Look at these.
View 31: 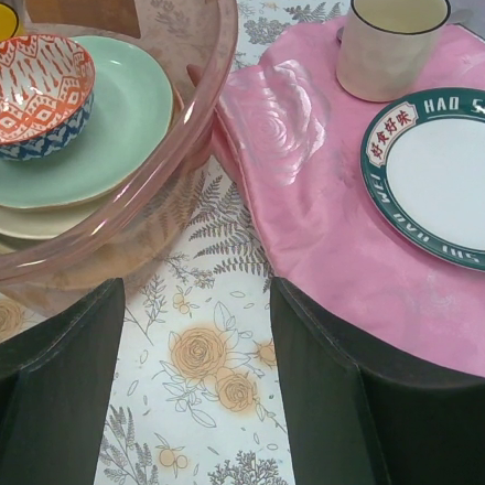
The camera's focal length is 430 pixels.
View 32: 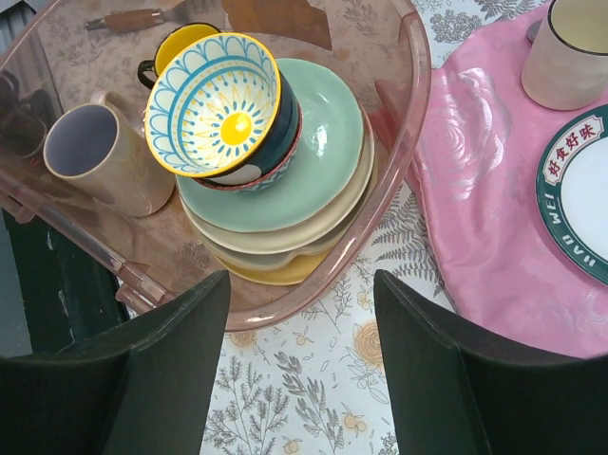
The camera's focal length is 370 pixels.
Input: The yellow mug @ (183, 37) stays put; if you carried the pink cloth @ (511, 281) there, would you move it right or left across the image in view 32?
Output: Left.
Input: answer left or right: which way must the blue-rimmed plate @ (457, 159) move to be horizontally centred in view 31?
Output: Left.
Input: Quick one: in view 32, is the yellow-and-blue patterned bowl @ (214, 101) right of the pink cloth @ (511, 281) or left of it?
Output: Left.
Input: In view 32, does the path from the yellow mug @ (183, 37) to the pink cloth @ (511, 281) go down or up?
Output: Down.
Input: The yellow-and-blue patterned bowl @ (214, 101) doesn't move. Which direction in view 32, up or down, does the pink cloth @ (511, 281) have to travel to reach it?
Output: Up.
